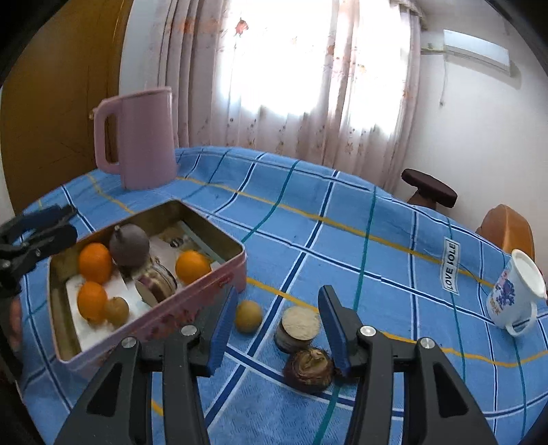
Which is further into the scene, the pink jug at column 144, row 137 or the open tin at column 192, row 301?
The pink jug is more distant.
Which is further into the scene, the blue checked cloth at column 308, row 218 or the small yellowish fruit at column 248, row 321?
The blue checked cloth is more distant.
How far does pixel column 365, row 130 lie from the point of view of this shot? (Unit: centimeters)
Depth: 150.4 centimeters.
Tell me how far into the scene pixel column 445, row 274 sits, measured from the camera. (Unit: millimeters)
It's 248 millimeters away.
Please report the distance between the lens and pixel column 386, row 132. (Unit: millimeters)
The depth is 1627 millimeters.
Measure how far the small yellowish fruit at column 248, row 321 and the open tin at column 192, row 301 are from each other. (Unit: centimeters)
4.9 centimeters
